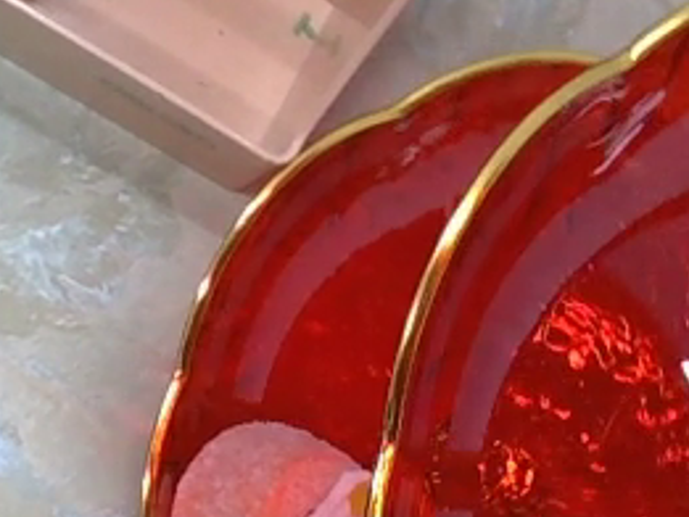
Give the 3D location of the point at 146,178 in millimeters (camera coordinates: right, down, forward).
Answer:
(-54, -21, 281)

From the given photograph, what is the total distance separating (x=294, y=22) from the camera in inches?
11.72

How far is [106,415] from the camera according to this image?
27.0 cm

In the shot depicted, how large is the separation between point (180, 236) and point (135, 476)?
66mm

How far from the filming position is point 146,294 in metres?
0.277

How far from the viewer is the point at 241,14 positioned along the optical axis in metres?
0.293

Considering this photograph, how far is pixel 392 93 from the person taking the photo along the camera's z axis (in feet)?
1.016

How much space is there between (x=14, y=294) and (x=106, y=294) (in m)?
0.024

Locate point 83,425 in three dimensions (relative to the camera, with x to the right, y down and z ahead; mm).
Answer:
(-70, 44, 268)

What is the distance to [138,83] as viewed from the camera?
0.797ft

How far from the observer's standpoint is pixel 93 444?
0.268 meters

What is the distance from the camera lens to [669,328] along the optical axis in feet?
0.612

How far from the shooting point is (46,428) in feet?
0.867

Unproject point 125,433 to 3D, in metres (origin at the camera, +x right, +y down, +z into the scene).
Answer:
(-0.059, 0.047, 0.271)
